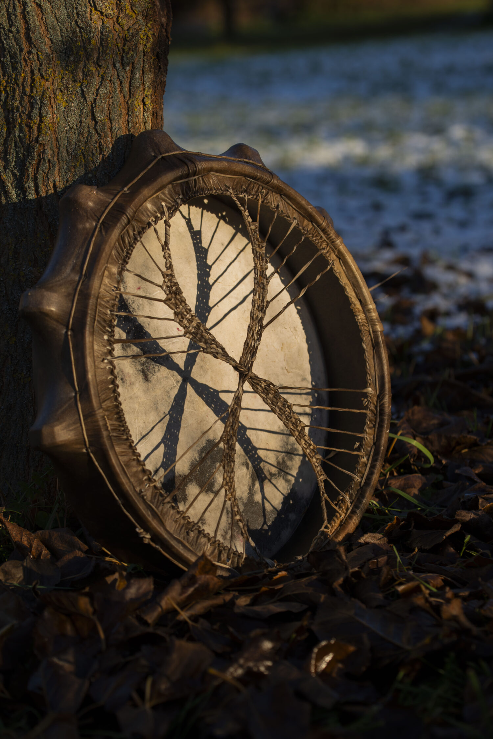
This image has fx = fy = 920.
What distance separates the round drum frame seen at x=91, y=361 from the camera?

78.5cm

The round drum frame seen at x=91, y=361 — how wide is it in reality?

38.9cm

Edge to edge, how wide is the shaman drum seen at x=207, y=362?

44.0cm

